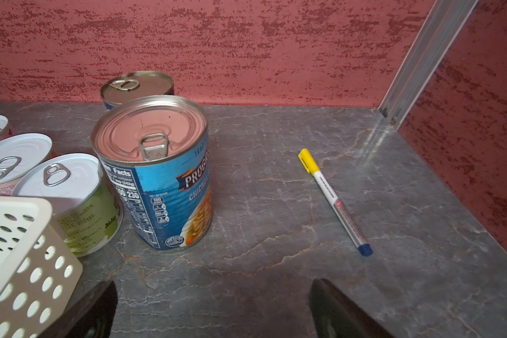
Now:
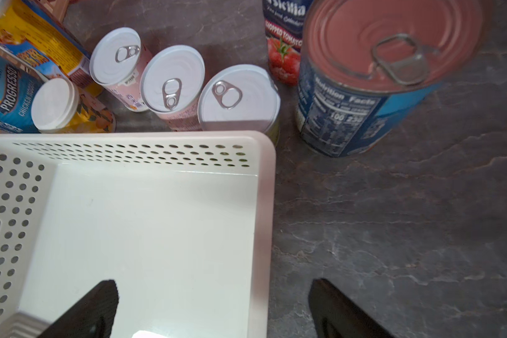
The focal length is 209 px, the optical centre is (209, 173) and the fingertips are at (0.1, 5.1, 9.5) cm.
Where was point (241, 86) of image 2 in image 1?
[73, 169]
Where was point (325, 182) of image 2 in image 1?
[148, 278]
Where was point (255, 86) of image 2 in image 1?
[86, 171]
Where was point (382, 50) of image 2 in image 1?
[146, 141]
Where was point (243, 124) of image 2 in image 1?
[56, 200]
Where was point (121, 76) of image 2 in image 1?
out of view
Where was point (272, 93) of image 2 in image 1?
[96, 177]
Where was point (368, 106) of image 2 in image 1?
[130, 178]
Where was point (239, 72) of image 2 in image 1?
[77, 159]
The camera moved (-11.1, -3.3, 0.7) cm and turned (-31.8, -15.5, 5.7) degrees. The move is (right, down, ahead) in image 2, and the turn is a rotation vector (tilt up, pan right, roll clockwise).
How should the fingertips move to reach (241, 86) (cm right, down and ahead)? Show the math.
Same point in image 1: (73, 169)
Lens distortion: small
With the camera's turn undone = (73, 169) rotated by (31.8, 15.5, -5.7) degrees = (124, 60)
Shift in x = 124 − 241 = -117 px
Pixels from centre = 124 − 209 = -85 px
Depth = (focal length × move right − pixels from centre × move ahead) ÷ shift = (209 × (-11.1) − (-85) × 0.7) ÷ (-117) = (-2319.9 − (-59.5)) ÷ (-117) = -2260.4 ÷ (-117) = 19.3 cm
Right of the camera ≈ 3.0 cm
Down from the camera ≈ -7.5 cm
Offset = (right, down, depth) − fingertips = (3.0, -7.5, 19.3) − (0.1, 5.1, 9.5) = (2.9, -12.6, 9.8) cm
Between the fingers? no
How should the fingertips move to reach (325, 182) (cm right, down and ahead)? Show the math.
Same point in image 1: (148, 278)
Lens distortion: small
With the camera's turn undone = (148, 278) rotated by (31.8, 15.5, -5.7) degrees = (214, 155)
Shift in x = 214 − 325 = -111 px
Pixels from centre = 214 − 209 = 5 px
Depth = (focal length × move right − pixels from centre × move ahead) ÷ shift = (209 × (-11.1) − 5 × 0.7) ÷ (-111) = (-2319.9 − 3.5) ÷ (-111) = -2323.4 ÷ (-111) = 20.9 cm
Right of the camera = (x − centre x) × depth ÷ focal length = (325 − 209) × 20.9 ÷ 209 = 11.6 cm
Down from the camera = (y − centre y) × depth ÷ focal length = (182 − 173) × 20.9 ÷ 209 = 0.9 cm
Offset = (right, down, depth) − fingertips = (11.6, 0.9, 20.9) − (0.1, 5.1, 9.5) = (11.5, -4.2, 11.4) cm
Between the fingers? no
